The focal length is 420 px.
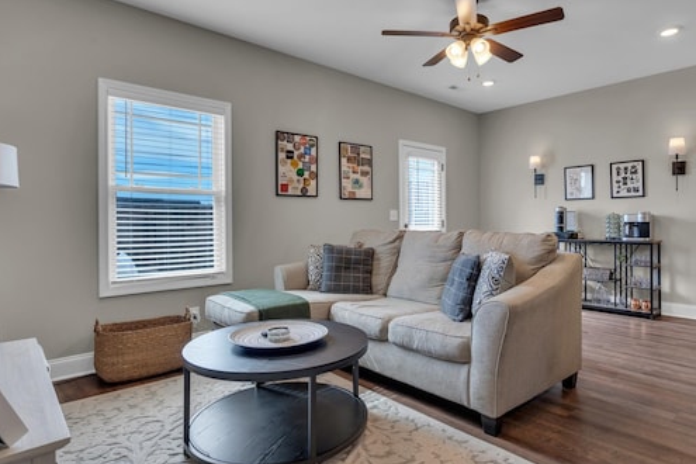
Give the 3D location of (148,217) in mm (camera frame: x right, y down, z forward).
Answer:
(-1569, -118, 3477)

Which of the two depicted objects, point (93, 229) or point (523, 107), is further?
point (523, 107)

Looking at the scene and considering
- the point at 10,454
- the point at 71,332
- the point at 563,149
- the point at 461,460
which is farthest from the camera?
the point at 563,149

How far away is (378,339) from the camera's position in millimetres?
2675

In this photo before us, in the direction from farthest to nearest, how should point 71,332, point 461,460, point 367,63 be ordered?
point 367,63 → point 71,332 → point 461,460

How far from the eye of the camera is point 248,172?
4.01 metres

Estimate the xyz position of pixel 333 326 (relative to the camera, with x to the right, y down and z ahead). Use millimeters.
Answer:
(-71, 529, 2360)

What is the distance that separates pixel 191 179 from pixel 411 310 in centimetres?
219

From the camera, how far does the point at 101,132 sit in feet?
10.6

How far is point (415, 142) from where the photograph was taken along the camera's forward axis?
550 cm

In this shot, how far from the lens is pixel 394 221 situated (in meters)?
5.30

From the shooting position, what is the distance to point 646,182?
4661 mm

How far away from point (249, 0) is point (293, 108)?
47.5 inches

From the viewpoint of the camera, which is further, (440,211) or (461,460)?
(440,211)

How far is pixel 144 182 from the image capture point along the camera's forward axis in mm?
3450

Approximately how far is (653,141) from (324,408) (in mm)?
4780

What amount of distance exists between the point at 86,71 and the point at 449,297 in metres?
3.02

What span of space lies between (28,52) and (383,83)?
3.39 meters

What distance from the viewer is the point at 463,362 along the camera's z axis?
218cm

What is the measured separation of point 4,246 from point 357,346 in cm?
248

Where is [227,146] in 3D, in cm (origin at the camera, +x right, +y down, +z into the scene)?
(-107, -76, 386)

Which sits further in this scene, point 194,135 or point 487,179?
point 487,179

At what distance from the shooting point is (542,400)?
248 centimetres
